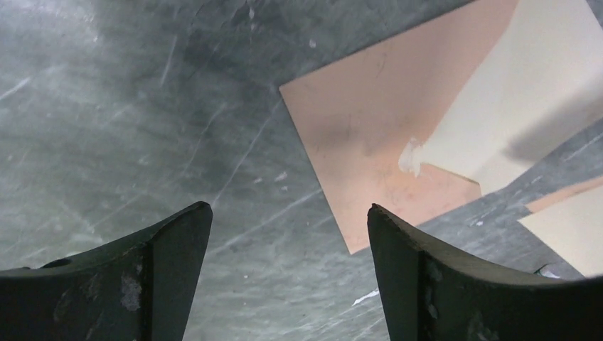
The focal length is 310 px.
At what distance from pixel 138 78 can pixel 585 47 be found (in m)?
0.222

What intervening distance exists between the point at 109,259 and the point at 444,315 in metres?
0.084

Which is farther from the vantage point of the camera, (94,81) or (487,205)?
(487,205)

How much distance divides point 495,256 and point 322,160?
0.289 m

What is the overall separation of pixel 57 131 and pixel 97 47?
0.041 m

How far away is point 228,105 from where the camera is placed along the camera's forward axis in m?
0.132

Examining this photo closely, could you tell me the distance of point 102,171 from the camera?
0.451 ft

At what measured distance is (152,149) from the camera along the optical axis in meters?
0.136

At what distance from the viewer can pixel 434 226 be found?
0.256 metres

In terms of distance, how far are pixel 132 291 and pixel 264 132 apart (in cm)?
8.7

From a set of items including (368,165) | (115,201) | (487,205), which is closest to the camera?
(115,201)

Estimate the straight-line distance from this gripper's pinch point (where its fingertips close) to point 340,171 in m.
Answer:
0.045

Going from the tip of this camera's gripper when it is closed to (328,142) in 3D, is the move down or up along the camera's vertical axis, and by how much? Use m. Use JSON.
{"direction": "up", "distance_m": 0.033}

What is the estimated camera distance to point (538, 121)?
0.639 feet

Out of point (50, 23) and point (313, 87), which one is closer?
point (50, 23)

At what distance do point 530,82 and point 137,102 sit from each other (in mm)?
201

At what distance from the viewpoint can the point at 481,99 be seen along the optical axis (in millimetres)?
168

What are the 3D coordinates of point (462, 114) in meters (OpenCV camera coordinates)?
(0.092, -0.033, 0.173)

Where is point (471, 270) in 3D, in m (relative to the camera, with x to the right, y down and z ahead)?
(0.040, 0.023, 0.071)

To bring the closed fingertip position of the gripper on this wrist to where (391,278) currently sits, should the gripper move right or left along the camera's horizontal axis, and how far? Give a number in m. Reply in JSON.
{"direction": "right", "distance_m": 0.039}

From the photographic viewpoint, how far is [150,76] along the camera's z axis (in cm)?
11.5

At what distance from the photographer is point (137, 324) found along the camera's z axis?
0.083 metres

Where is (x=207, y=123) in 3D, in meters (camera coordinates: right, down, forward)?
(-0.041, -0.022, 0.135)

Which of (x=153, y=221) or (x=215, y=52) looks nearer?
(x=215, y=52)

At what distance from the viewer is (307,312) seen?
307 mm

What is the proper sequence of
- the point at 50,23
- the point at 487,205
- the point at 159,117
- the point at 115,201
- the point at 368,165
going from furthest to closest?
the point at 487,205, the point at 368,165, the point at 115,201, the point at 159,117, the point at 50,23

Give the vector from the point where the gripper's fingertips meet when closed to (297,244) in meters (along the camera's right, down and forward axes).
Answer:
(0.004, 0.034, 0.070)
